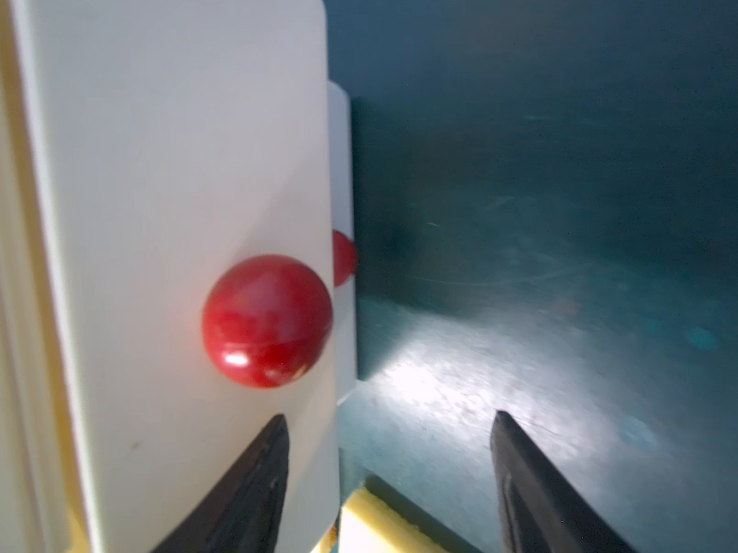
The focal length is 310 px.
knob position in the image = [267, 320]
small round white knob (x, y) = not in view
